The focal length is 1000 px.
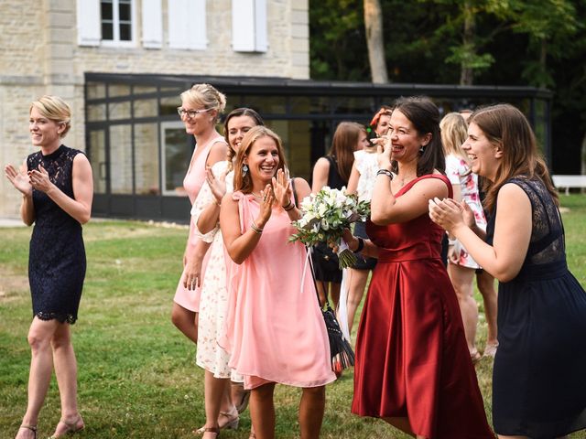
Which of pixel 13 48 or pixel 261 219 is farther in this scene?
pixel 13 48

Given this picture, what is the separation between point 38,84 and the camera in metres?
25.4

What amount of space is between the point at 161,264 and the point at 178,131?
314 inches

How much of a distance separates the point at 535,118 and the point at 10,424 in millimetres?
21769

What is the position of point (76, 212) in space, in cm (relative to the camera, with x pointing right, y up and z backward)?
(-125, 4, -578)

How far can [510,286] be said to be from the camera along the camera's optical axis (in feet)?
13.8

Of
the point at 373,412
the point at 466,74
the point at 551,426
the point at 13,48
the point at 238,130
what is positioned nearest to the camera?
the point at 551,426

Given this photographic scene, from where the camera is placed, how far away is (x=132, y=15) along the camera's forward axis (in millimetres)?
25828

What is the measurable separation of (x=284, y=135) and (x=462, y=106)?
4814 millimetres

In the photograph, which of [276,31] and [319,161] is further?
[276,31]

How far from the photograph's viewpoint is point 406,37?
3772 cm

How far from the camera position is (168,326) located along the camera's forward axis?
32.3 feet

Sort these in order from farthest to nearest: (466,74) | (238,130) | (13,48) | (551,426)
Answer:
(466,74), (13,48), (238,130), (551,426)

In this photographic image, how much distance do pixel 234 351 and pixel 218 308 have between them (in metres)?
0.59

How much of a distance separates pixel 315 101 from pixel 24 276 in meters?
11.4

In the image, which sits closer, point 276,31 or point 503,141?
point 503,141

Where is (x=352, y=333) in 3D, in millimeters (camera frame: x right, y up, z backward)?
(549, -1043, -9164)

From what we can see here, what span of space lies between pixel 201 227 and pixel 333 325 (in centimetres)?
109

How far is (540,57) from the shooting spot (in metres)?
35.8

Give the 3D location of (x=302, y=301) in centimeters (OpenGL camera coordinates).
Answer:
(5, -42, -507)

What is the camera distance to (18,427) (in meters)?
6.35

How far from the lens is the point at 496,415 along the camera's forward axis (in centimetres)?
425

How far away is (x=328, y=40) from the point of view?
126 ft
